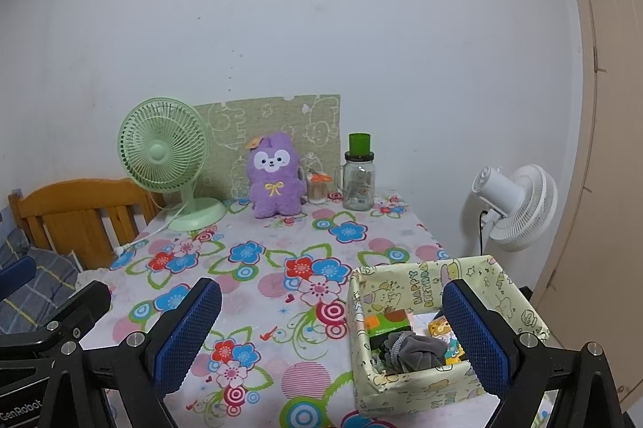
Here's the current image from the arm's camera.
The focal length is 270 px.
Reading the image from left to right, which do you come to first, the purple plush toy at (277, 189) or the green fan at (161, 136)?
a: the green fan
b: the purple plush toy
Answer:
a
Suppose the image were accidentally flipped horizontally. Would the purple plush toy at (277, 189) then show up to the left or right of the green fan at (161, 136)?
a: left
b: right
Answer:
a
